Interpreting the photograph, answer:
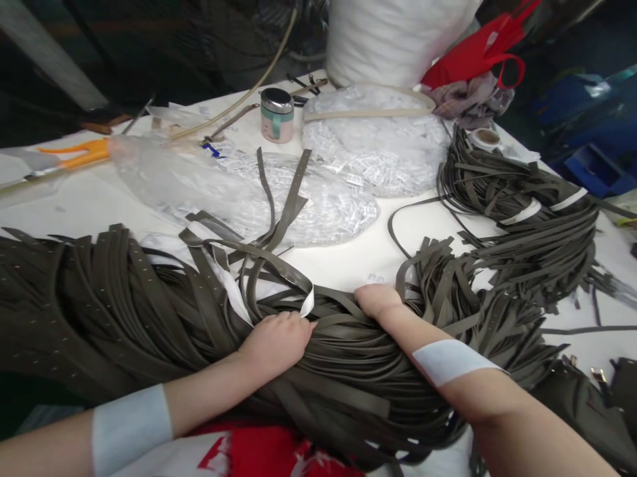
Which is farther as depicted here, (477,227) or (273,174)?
(477,227)

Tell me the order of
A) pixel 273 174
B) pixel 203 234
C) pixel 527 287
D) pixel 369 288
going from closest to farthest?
pixel 369 288 → pixel 203 234 → pixel 273 174 → pixel 527 287

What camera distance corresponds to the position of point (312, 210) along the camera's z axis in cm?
52.3

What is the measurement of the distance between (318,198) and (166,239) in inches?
13.52

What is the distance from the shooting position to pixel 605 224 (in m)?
0.844

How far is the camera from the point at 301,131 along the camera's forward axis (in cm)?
65.0

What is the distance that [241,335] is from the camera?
1.124ft

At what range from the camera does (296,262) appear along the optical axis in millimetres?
540

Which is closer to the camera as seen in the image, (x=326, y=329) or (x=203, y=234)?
(x=326, y=329)

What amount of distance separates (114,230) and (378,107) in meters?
0.773

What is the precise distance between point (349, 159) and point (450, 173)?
381 mm

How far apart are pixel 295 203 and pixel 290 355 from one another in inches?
15.32

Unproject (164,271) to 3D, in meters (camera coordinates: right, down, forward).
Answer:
(-0.289, 0.082, 0.440)

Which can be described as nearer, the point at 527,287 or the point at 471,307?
the point at 471,307

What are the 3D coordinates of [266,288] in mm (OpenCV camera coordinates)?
(-118, 156, 510)

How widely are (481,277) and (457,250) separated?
0.452 feet

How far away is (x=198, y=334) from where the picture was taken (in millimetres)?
361

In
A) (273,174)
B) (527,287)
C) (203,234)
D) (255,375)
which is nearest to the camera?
(255,375)

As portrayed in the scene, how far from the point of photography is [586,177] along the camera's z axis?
1.433 metres

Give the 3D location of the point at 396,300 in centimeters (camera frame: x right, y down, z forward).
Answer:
(15.8, 16.5, 40.2)

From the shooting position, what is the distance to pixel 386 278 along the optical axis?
567 millimetres

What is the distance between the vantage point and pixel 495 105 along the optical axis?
68.7 centimetres

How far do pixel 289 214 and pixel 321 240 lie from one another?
12.0cm
